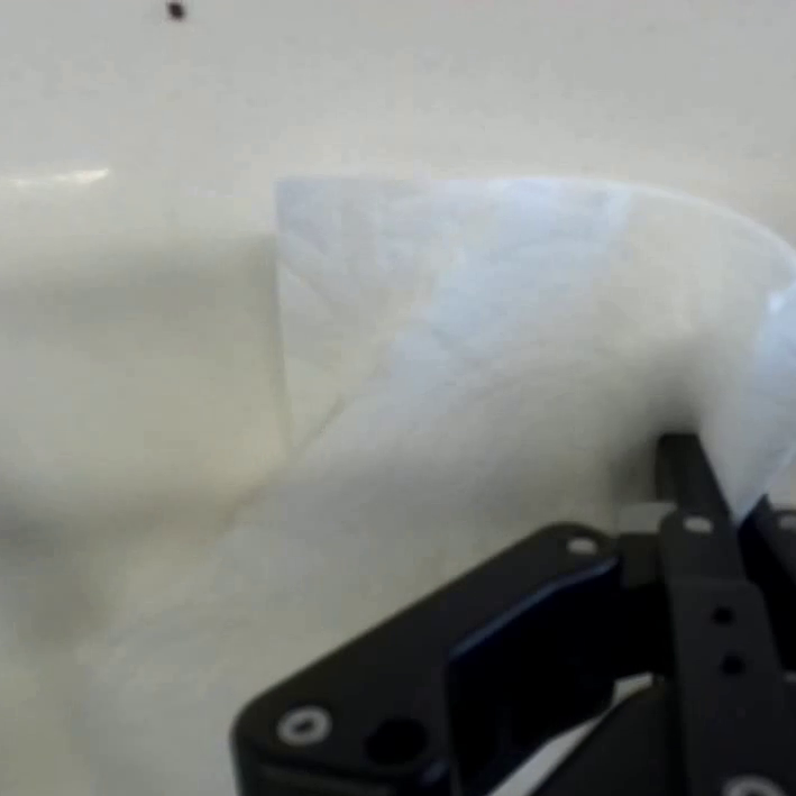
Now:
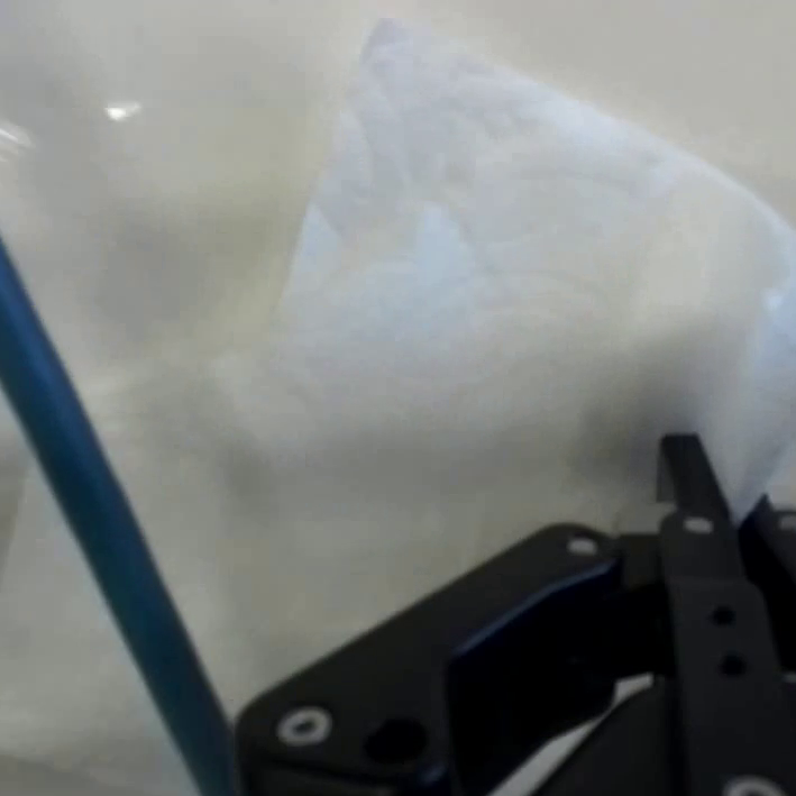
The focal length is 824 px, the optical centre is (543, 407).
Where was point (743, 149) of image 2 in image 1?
[581, 368]
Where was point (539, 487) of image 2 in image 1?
hidden
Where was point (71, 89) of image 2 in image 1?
out of view
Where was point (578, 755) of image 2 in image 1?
on the gripper
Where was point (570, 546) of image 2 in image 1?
on the gripper
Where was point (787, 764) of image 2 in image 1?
on the gripper
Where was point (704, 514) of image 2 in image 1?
on the gripper
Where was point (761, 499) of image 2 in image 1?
on the gripper
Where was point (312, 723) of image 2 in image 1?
on the gripper
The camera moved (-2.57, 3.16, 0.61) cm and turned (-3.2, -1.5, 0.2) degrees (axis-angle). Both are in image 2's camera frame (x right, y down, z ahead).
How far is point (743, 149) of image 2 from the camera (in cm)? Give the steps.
In image 1: (581, 368)
Lens distortion: small
With the camera's turn undone = (581, 368) rotated by (3.2, 1.5, -0.2) degrees = (603, 321)
Disparity in y = 321 - 149 = 172 px
Pixels from centre = 321 - 407 = -86 px
Depth = (focal length · move down - pixels from centre · move ahead) / disparity = (824 · 3.16 - (-86) · 0.61) / 172 = (2603.84 - (-52.46)) / 172 = 2656.3 / 172 = 15.4 cm
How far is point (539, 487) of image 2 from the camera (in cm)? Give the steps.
In image 1: hidden, so can't triangulate
Depth by eye ≈ 17.2 cm
